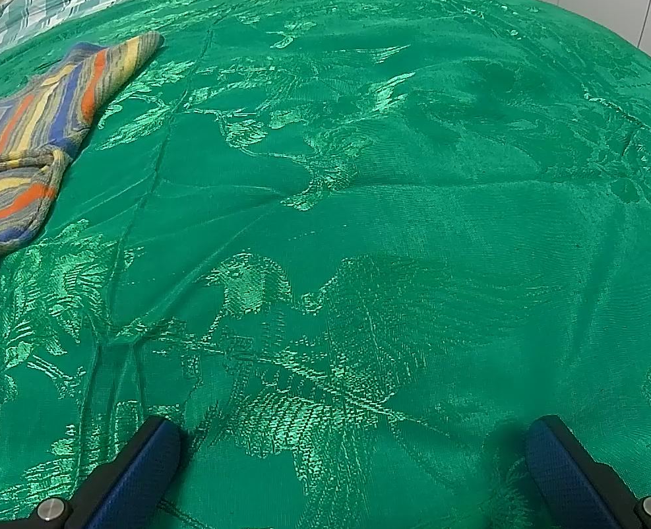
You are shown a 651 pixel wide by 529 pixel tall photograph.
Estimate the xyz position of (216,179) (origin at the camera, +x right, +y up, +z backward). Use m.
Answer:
(-0.045, 0.036, -0.161)

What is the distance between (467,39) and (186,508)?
0.944ft

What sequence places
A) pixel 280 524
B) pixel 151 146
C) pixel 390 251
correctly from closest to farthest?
pixel 280 524 → pixel 390 251 → pixel 151 146

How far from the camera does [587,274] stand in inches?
4.58

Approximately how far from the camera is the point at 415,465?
0.290 ft

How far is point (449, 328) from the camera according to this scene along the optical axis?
11.0cm

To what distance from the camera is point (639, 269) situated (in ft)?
0.375

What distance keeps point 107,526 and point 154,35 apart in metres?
0.336

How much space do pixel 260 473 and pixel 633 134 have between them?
0.755 feet

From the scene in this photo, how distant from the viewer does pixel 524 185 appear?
14.4cm

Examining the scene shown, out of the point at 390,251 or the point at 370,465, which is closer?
the point at 370,465

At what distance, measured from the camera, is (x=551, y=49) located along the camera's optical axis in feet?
0.725

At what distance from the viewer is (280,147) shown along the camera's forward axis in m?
0.170

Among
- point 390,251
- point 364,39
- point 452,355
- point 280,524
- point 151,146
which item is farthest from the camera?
point 364,39

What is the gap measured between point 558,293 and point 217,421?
10.9cm

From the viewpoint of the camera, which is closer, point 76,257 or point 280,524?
point 280,524

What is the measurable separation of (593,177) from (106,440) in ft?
0.672

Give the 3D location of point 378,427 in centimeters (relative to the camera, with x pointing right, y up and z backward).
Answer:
(1.3, -4.1, -9.5)

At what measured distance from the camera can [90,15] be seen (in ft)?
2.043

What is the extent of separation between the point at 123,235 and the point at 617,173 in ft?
0.697

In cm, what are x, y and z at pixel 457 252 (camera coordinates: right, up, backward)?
(4.2, 0.4, -12.6)

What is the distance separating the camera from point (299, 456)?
92 millimetres

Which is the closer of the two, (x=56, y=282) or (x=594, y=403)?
(x=594, y=403)
